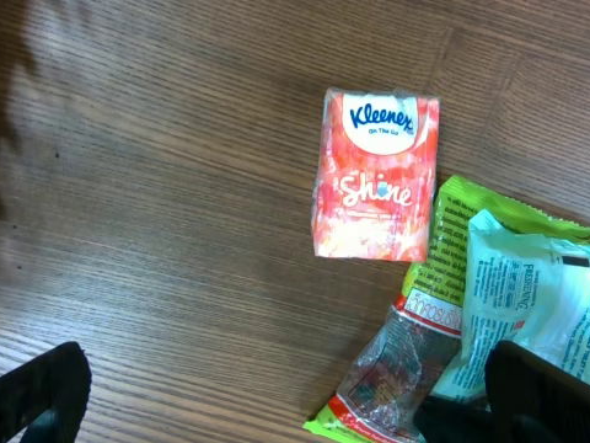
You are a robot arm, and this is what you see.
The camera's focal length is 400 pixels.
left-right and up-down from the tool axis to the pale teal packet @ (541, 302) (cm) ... right by 11.9, down by 4.3
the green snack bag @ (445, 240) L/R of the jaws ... right
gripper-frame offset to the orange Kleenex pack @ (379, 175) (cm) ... right by 4.0, up by 1.3, forward by 9.7
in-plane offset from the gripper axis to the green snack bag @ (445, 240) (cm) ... right by 8.1, down by 2.7
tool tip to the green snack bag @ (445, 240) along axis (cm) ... 11.1
